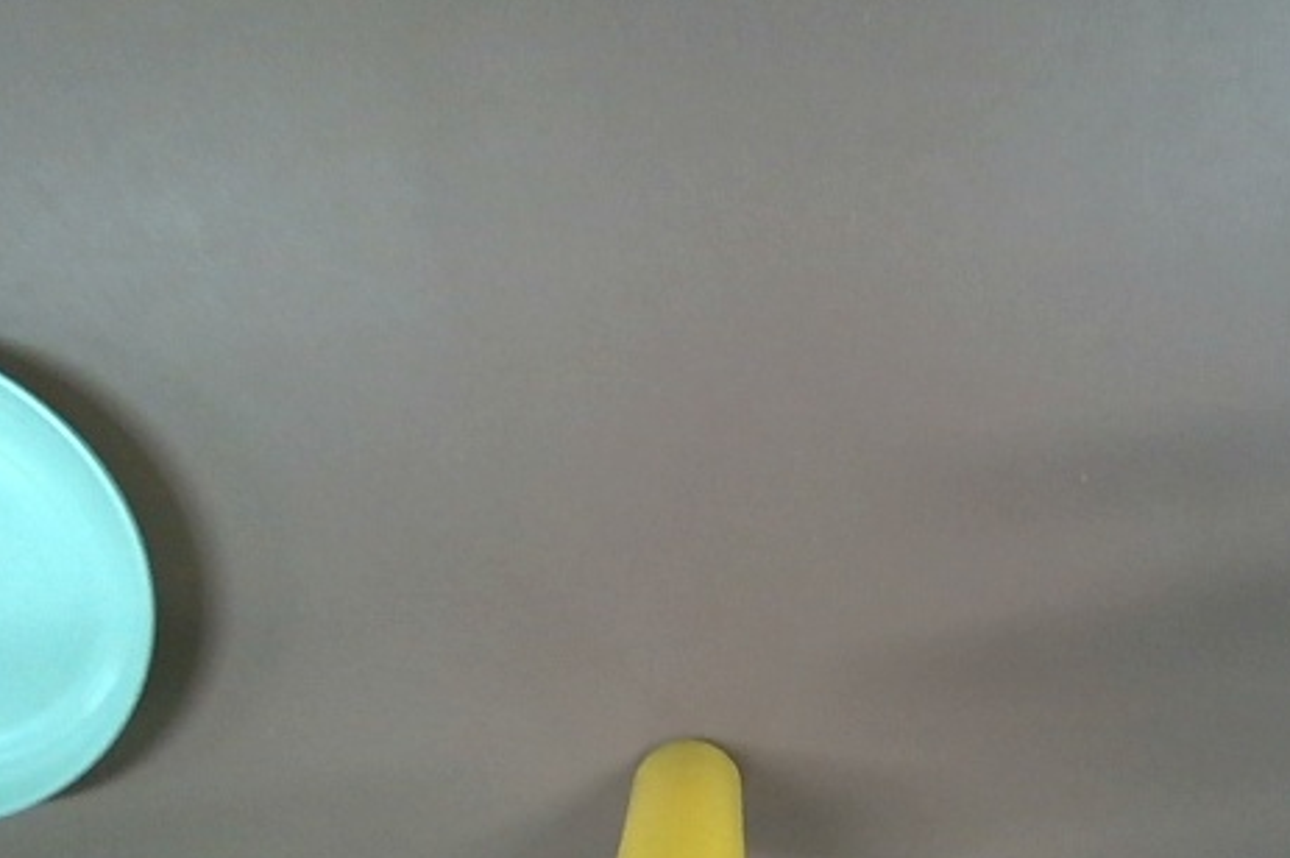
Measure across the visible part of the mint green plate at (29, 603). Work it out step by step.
Physical span: about 16.4 cm
Edge pixels: (27, 396), (27, 806)
Apparent span = 806 - 396 = 410 px
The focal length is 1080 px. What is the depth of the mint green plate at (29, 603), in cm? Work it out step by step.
Distance from the camera = focal length * physical span / apparent span = 1080 * 16.4 / 410 = 43.2 cm
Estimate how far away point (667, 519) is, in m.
0.45
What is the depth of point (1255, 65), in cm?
42.0
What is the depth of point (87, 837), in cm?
46.1
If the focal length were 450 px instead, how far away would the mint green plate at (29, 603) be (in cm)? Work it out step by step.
Distance from the camera = focal length * physical span / apparent span = 450 * 16.4 / 410 = 18.0 cm
